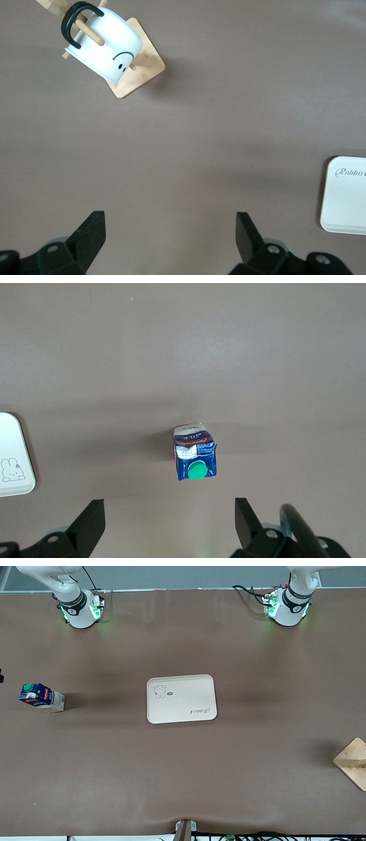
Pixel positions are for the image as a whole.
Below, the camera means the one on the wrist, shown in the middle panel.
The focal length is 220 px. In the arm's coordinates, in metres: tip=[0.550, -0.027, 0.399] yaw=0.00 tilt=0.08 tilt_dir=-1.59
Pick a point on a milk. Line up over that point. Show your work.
Milk: pixel (193, 458)
Where the gripper would land: (178, 413)
Gap right in the picture: about 0.028 m
Gap up in the picture: about -0.042 m
Picture right, in the arm's axes = (cos(yaw), sin(yaw)) = (cos(0.00), sin(0.00)) = (1.000, 0.000)
Picture up, in the arm's axes = (-sin(yaw), cos(yaw)) = (0.000, 1.000)
Move = gap right * picture right + gap up * picture up = 0.028 * (1.000, 0.000) + (-0.042) * (0.000, 1.000) = (0.028, -0.042) m
New position = tip + move = (0.550, -0.027) + (0.028, -0.042) = (0.578, -0.069) m
Length of the move = sqrt(0.028^2 + (-0.042)^2) = 0.050 m
Lined up already (within 0.02 m)? 0.050 >= 0.02, so no
